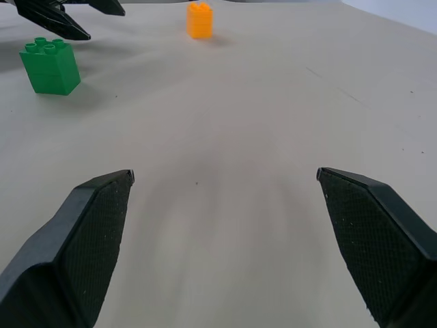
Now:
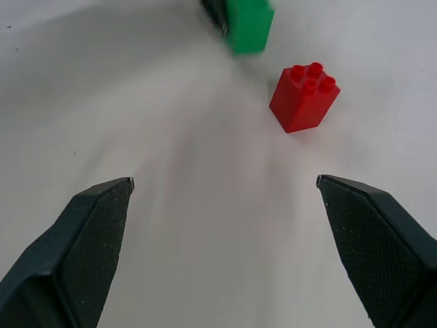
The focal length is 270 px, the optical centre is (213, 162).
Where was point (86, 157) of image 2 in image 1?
out of view
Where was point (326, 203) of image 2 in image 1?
on the gripper
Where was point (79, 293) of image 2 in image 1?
on the gripper
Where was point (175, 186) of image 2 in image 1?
out of view
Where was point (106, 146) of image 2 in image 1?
out of view
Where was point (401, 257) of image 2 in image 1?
on the gripper
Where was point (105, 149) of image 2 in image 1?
out of view
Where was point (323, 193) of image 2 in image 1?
on the gripper
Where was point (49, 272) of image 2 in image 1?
on the gripper
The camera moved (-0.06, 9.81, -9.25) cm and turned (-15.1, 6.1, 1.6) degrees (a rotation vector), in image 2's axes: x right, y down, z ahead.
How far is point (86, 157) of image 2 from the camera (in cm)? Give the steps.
Match in image 1: out of view, so can't triangulate
Depth by eye ≈ 17.6 cm
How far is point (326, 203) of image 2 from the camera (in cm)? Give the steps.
Match in image 1: it moves with the camera, so can't triangulate
Depth by eye ≈ 9.8 cm
